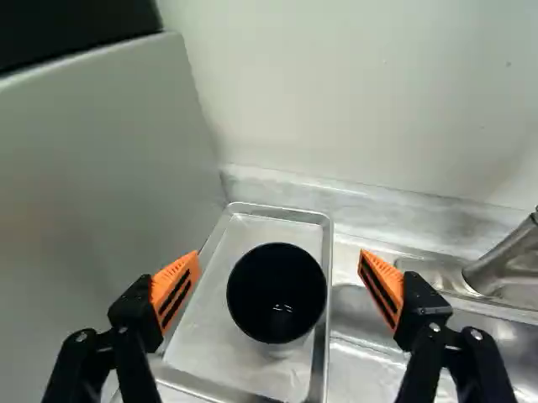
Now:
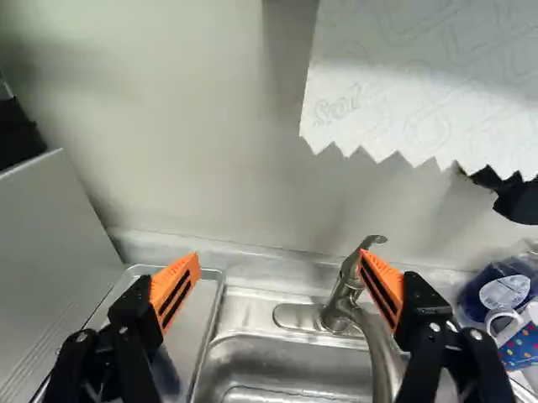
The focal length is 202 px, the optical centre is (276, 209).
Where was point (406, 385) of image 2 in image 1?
on the gripper
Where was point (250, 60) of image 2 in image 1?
out of view
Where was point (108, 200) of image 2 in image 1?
[210, 127]
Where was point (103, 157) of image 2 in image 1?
[212, 65]
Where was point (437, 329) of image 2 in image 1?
on the gripper
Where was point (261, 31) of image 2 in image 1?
out of view
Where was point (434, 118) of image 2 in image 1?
out of view
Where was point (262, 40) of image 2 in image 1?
out of view
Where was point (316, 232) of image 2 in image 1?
[472, 167]
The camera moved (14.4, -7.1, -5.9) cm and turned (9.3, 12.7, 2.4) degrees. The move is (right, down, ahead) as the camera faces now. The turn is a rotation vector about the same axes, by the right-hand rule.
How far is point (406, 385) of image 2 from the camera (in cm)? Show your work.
Match in image 1: it moves with the camera, so can't triangulate
Estimated depth ≈ 8.0 cm
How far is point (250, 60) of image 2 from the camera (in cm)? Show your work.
Match in image 1: out of view, so can't triangulate
Estimated depth ≈ 26.6 cm
